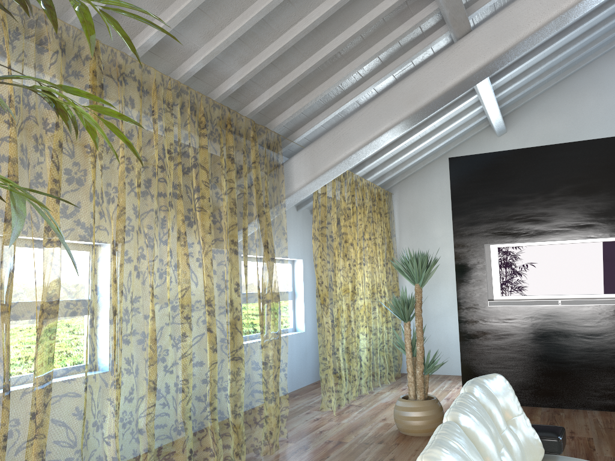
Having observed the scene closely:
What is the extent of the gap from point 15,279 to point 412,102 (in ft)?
18.6

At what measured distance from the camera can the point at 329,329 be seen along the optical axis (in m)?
14.9

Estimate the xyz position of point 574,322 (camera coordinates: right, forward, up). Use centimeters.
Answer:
(259, 517, -89)

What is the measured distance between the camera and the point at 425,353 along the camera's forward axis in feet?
24.3

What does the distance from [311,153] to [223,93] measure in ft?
3.70

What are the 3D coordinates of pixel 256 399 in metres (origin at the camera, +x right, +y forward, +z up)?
(-0.82, 8.56, -2.72)

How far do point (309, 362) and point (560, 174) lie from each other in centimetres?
372

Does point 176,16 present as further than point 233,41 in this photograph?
No

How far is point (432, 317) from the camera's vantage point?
740cm

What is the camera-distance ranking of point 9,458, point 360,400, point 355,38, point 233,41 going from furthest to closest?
point 9,458, point 360,400, point 355,38, point 233,41

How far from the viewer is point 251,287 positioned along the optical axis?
9.20 meters

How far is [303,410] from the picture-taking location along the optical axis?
5.38 meters

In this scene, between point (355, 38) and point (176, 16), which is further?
point (355, 38)

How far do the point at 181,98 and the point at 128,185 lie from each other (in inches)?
68.7

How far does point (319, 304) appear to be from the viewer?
13638mm

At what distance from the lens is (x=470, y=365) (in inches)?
218

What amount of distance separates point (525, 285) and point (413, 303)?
5.06ft

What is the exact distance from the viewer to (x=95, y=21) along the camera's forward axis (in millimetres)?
2881

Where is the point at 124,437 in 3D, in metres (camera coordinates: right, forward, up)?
(-2.23, 6.48, -2.52)

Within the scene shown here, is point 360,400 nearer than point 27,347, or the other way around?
point 360,400

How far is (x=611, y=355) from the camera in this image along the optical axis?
197 inches

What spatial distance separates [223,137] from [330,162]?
3813mm

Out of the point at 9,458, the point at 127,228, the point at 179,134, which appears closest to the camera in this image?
the point at 9,458
